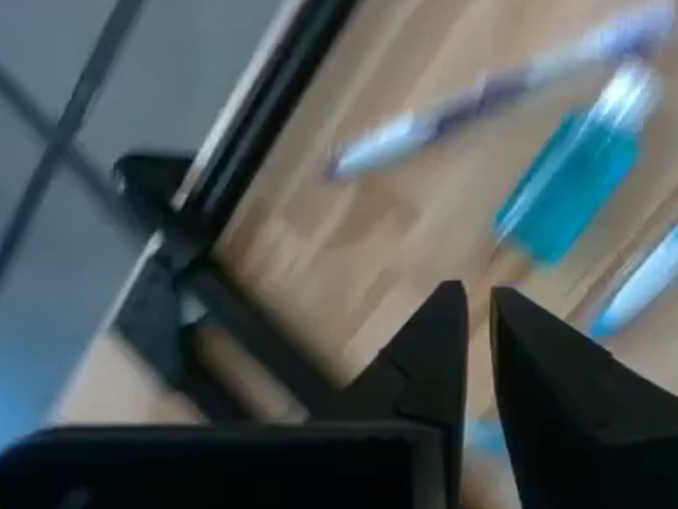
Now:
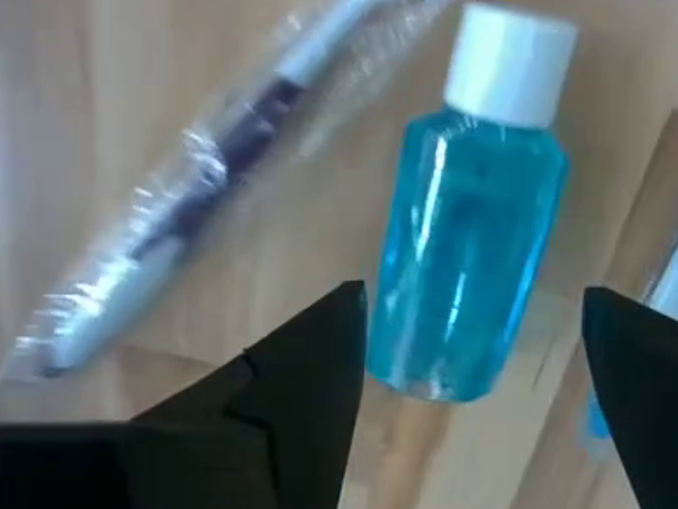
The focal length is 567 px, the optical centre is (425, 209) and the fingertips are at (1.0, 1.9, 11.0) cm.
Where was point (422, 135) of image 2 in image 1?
[576, 120]
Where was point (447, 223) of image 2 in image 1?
[569, 163]
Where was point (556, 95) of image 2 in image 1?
[643, 121]
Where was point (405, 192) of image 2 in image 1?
[556, 145]
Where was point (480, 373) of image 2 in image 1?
[548, 253]
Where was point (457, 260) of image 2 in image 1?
[566, 184]
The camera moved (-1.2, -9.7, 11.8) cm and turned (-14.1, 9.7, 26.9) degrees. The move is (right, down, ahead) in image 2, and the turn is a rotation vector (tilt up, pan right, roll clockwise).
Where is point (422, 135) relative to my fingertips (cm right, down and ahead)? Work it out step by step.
Same point in image 1: (576, 120)
Lens distortion: small
With the camera's turn undone = (576, 120) rotated by (14.1, -9.7, -26.9) degrees = (395, -65)
Disparity in y = -65 - 135 = -200 px
Pixels from centre = -65 - 209 = -274 px
Depth = (focal length × move down - pixels from centre × move ahead) / disparity = (567 × (-9.7) - (-274) × 11.8) / (-200) = (-5499.9 - (-3233.2)) / (-200) = -2266.7 / (-200) = 11.3 cm
Right of the camera = (x - centre x) × depth / focal length = (422 - 425) × 11.3 / 567 = -0.1 cm
Down from the camera = (y - centre y) × depth / focal length = (135 - 209) × 11.3 / 567 = -1.5 cm
From the fingertips = (right, down, depth) - fingertips = (-0.1, -1.5, 11.3) - (1.0, 1.9, 11.0) = (-1.1, -3.4, 0.3) cm
Would closing now pinch that exact spot? no
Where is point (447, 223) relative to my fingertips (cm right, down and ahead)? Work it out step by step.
Same point in image 1: (569, 163)
Lens distortion: small
With the camera's turn undone = (569, 163) rotated by (14.1, -9.7, -26.9) degrees = (408, -17)
Disparity in y = -17 - 223 = -240 px
Pixels from centre = -17 - 209 = -226 px
Depth = (focal length × move down - pixels from centre × move ahead) / disparity = (567 × (-9.7) - (-226) × 11.8) / (-240) = (-5499.9 - (-2666.8)) / (-240) = -2833.1 / (-240) = 11.8 cm
Right of the camera = (x - centre x) × depth / focal length = (447 - 425) × 11.8 / 567 = 0.5 cm
Down from the camera = (y - centre y) × depth / focal length = (223 - 209) × 11.8 / 567 = 0.3 cm
From the fingertips = (right, down, depth) - fingertips = (0.5, 0.3, 11.8) - (1.0, 1.9, 11.0) = (-0.5, -1.6, 0.8) cm
Would closing now pinch that exact spot? maybe
